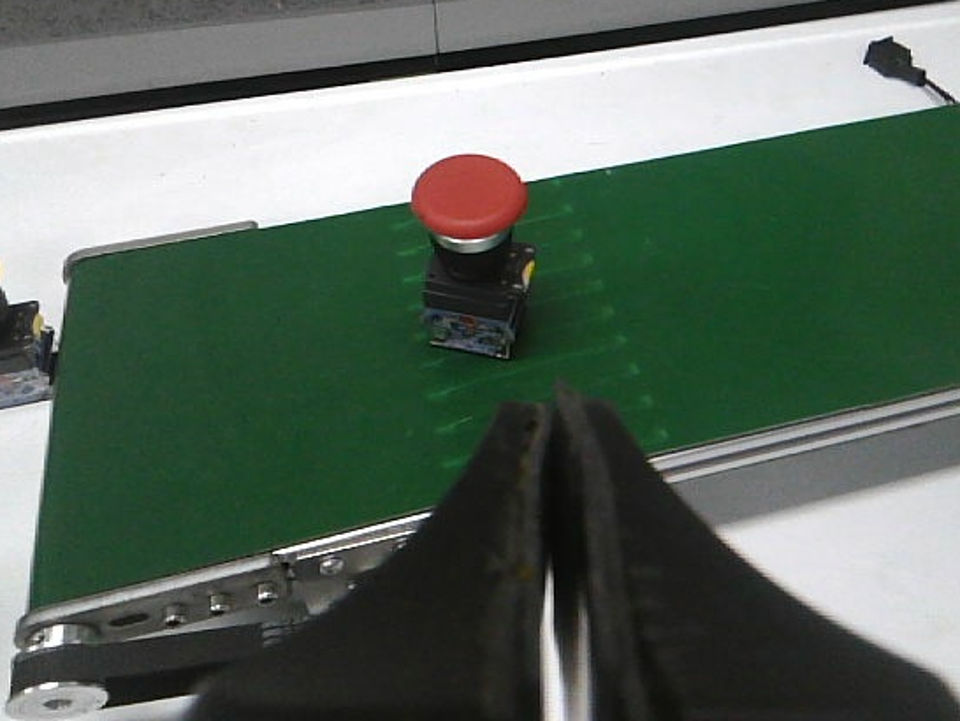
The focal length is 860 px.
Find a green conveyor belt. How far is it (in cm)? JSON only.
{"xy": [257, 400], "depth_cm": 31.9}
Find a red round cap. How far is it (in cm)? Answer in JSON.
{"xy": [468, 197], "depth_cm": 28.0}
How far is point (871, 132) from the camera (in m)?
0.42
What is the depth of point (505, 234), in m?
0.29
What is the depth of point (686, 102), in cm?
54.4
